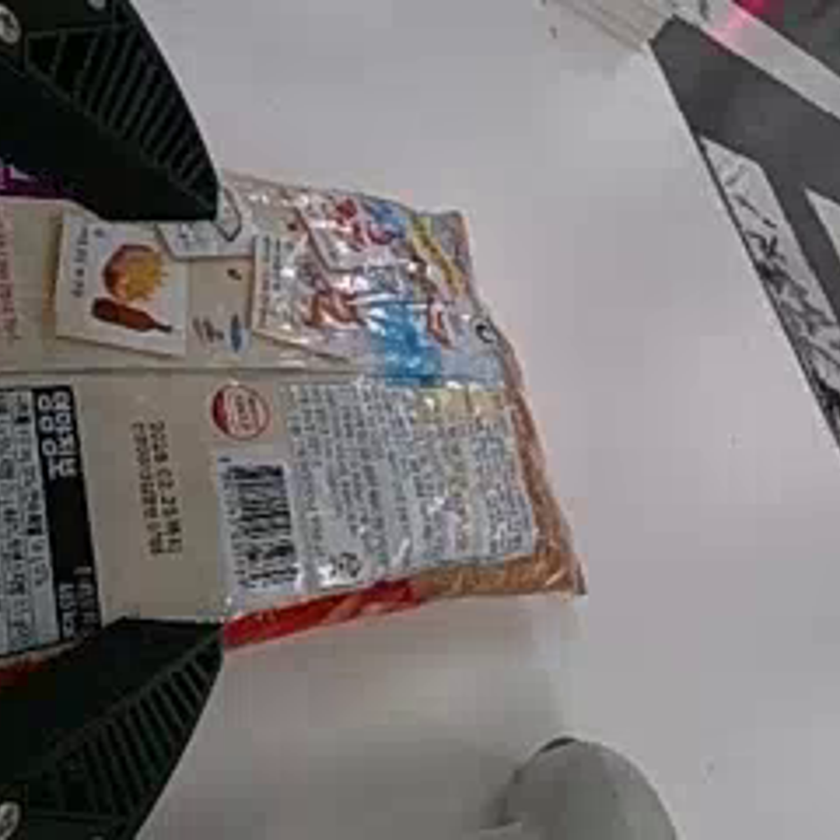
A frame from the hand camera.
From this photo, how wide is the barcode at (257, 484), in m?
0.016 m

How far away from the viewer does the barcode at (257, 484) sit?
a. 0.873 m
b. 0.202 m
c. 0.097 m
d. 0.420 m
b

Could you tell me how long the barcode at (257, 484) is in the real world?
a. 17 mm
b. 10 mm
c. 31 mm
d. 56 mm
c

